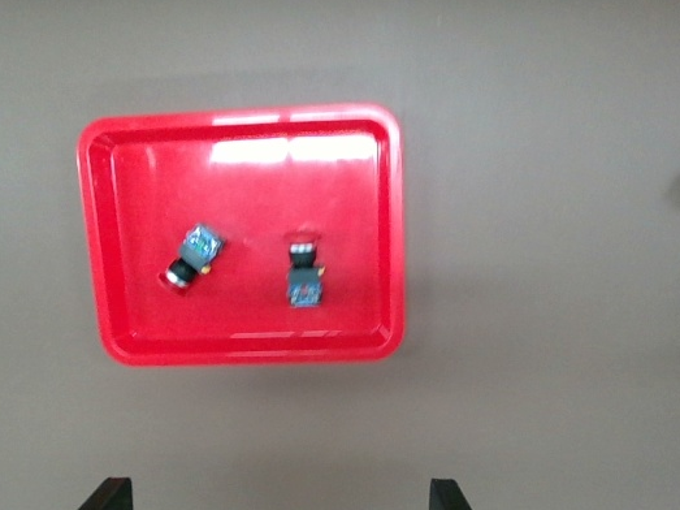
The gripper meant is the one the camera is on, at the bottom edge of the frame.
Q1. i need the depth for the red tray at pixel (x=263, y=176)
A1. 53.8 centimetres

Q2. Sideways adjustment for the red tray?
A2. 4.5 centimetres left

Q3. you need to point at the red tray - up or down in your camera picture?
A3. up

